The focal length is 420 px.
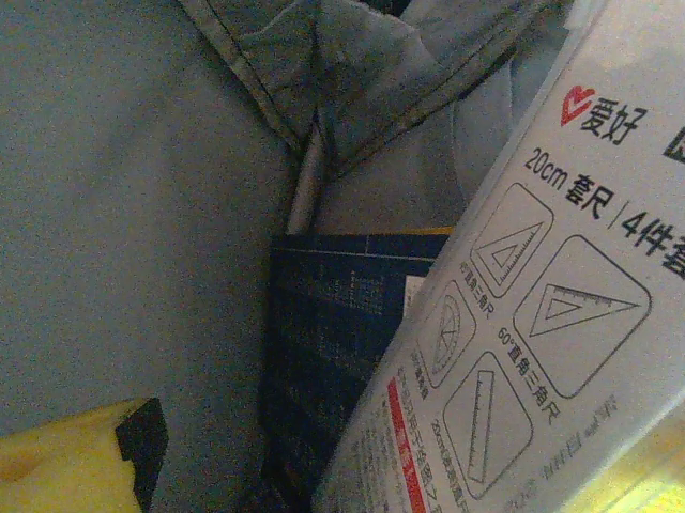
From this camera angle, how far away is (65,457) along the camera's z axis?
0.065 metres

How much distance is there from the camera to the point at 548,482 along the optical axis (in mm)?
71

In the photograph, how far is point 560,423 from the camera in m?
0.072

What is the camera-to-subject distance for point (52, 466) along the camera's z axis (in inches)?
2.49

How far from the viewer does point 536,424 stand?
0.077 metres

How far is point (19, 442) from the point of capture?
0.232 ft

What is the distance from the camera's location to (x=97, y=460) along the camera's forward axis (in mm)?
70
